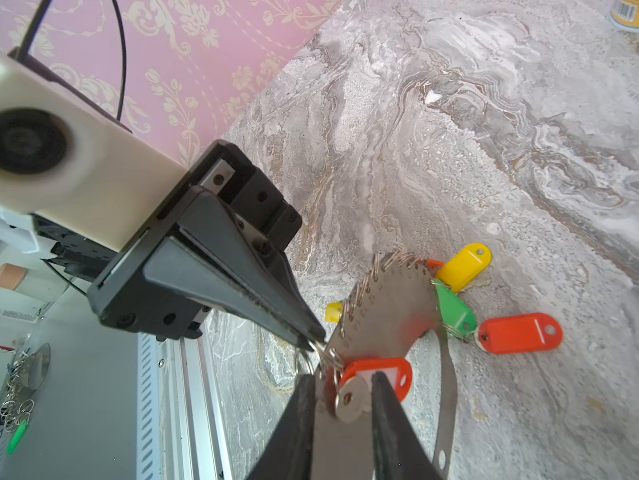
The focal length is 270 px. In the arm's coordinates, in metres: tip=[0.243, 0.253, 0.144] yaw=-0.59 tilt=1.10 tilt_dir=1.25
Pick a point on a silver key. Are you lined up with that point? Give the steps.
Silver key: at (347, 401)
Spot straight below the gripper: (350, 389)
Offset right in the image ~ -0.003 m
Offset up in the image ~ -0.003 m
Image right, in the arm's axes = (cos(yaw), sin(yaw)) = (cos(-0.59), sin(-0.59)) = (0.831, -0.556)
Image up, in the arm's axes = (-sin(yaw), cos(yaw)) = (0.556, 0.831)
Move = offset right * image right + offset up * image up = -0.003 * (0.831, -0.556) + (-0.003) * (0.556, 0.831) = (-0.004, -0.001) m
Goal = tip + move = (0.243, 0.253) + (-0.004, -0.001) = (0.239, 0.252) m
Distance to move = sqrt((-0.004)**2 + (-0.001)**2) = 0.004 m
Lined up (within 0.02 m)? 0.004 < 0.02, so yes
